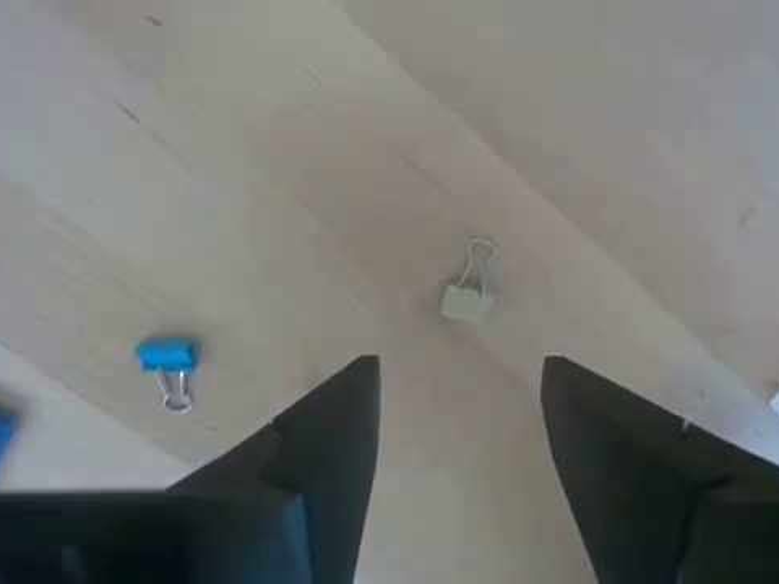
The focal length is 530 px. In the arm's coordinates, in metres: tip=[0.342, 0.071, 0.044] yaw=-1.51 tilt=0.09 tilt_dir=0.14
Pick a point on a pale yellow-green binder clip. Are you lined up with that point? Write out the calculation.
Pale yellow-green binder clip: at (466, 297)
Going straight down, the gripper lands at: (463, 308)
Offset right in the image ≈ 0.000 m
Offset up in the image ≈ 0.003 m
Image right, in the arm's axes = (cos(yaw), sin(yaw)) = (cos(-1.51), sin(-1.51)) = (0.061, -0.998)
Image up, in the arm's axes = (-sin(yaw), cos(yaw)) = (0.998, 0.061)
Move = offset right * image right + offset up * image up = 0.000 * (0.061, -0.998) + 0.003 * (0.998, 0.061) = (0.003, 0.000) m
Target = tip + move = (0.342, 0.071) + (0.003, 0.000) = (0.345, 0.071) m
Length of the move = sqrt(0.003^2 + 0.000^2) = 0.003 m
Lined up (within 0.02 m)? 0.003 < 0.02, so yes
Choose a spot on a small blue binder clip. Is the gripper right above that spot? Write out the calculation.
Small blue binder clip: at (167, 356)
Going straight down, the gripper lands at: (463, 308)
Offset right in the image ≈ -0.089 m
Offset up in the image ≈ -0.014 m
Image right, in the arm's axes = (cos(yaw), sin(yaw)) = (cos(-1.51), sin(-1.51)) = (0.061, -0.998)
Image up, in the arm's axes = (-sin(yaw), cos(yaw)) = (0.998, 0.061)
Move = offset right * image right + offset up * image up = -0.089 * (0.061, -0.998) + (-0.014) * (0.998, 0.061) = (-0.019, 0.088) m
Target = tip + move = (0.342, 0.071) + (-0.019, 0.088) = (0.323, 0.159) m
Length of the move = sqrt((-0.019)^2 + 0.088^2) = 0.090 m
Lined up (within 0.02 m)? 0.090 >= 0.02, so no
